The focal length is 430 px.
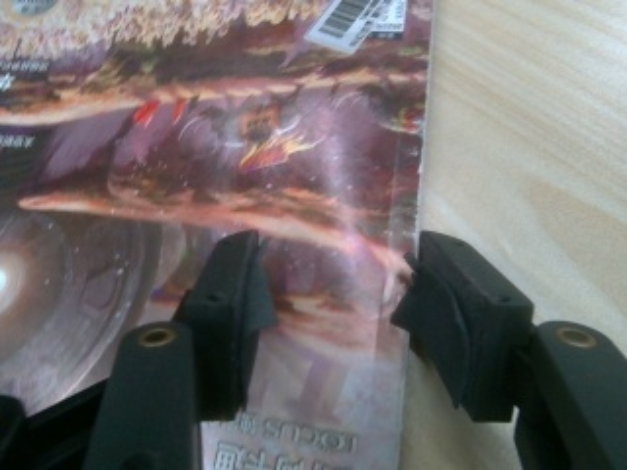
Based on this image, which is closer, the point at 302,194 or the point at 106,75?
the point at 302,194

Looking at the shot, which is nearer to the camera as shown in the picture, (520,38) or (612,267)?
(612,267)

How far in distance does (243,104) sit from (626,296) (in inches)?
4.39

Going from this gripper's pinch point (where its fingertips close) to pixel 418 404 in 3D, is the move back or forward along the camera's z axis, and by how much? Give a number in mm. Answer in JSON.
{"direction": "back", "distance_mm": 20}

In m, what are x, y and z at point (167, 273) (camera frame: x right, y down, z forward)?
(-0.036, 0.009, 0.105)

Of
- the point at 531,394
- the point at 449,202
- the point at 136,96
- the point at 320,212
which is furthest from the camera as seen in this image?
the point at 136,96

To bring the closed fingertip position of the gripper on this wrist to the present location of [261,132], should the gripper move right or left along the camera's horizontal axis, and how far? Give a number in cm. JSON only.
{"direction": "left", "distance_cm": 1.9}

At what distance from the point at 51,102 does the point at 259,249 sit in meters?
0.116

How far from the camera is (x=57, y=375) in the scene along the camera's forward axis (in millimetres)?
101

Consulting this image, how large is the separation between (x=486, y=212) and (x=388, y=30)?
0.203 ft

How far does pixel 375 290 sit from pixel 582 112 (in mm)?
87

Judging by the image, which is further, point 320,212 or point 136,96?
point 136,96

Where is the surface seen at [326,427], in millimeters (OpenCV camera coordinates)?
(2, 37, 82)

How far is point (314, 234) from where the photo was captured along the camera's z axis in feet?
0.321

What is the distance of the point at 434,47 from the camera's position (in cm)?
13.7

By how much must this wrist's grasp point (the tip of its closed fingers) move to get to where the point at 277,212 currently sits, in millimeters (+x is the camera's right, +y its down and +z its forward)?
(-14, -12, -10)

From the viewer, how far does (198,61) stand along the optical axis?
139 millimetres

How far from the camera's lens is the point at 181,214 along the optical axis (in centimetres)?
11.1

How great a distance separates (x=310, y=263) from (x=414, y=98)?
0.175 feet

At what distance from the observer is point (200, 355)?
71 millimetres

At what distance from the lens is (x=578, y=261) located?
11.0 cm

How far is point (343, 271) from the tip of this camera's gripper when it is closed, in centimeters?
1.9

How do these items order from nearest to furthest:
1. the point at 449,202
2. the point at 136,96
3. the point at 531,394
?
the point at 531,394
the point at 449,202
the point at 136,96

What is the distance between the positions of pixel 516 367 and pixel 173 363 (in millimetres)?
53

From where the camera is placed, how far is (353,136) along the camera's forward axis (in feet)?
0.354

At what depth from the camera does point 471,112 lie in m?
0.130

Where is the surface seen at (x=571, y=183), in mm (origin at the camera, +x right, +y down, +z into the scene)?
(70, -14, 118)
